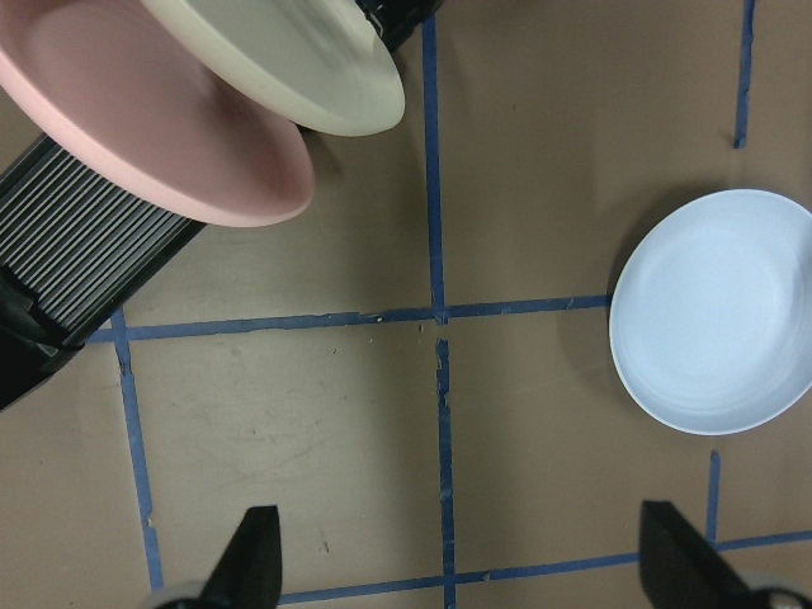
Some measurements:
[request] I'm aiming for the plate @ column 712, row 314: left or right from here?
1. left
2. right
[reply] 2. right
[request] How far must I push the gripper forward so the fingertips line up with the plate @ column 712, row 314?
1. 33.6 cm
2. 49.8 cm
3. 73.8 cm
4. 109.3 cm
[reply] 1. 33.6 cm
